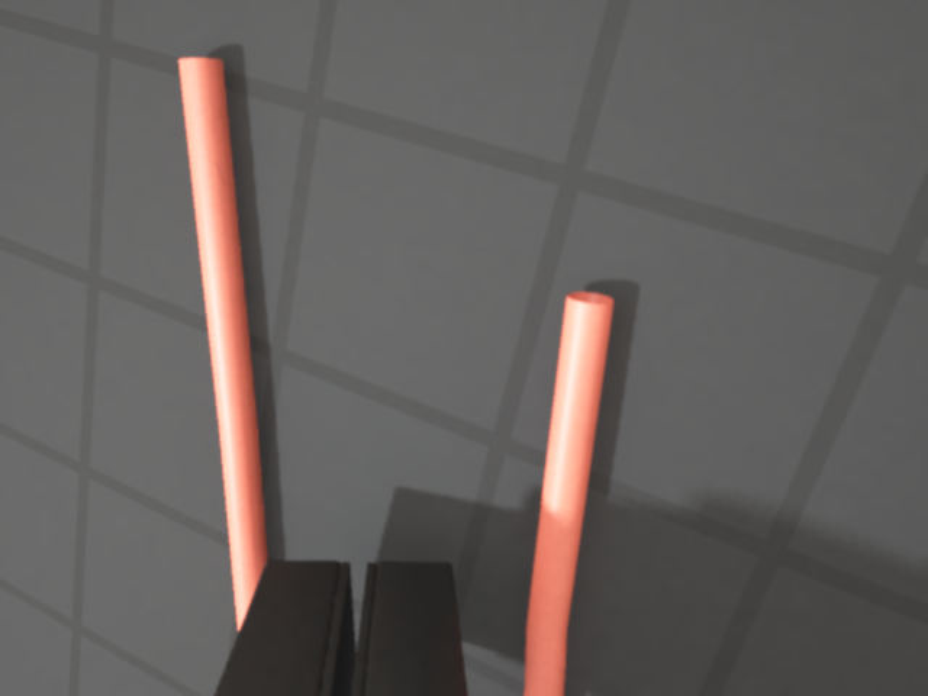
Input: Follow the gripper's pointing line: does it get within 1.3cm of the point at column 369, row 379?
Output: no
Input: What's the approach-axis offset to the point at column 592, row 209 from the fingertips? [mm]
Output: around 13mm
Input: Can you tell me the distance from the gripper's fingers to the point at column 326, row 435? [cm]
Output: around 2.4cm
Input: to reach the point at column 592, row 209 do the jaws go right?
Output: yes
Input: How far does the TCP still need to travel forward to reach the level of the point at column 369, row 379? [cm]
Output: around 1.8cm
